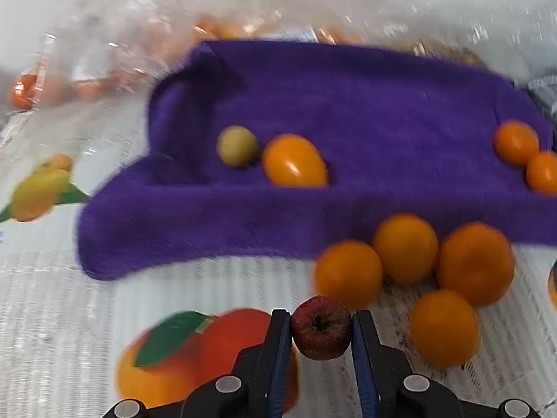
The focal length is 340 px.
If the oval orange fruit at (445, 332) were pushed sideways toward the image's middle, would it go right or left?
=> left
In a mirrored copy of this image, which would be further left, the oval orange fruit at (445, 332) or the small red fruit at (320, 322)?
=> the oval orange fruit
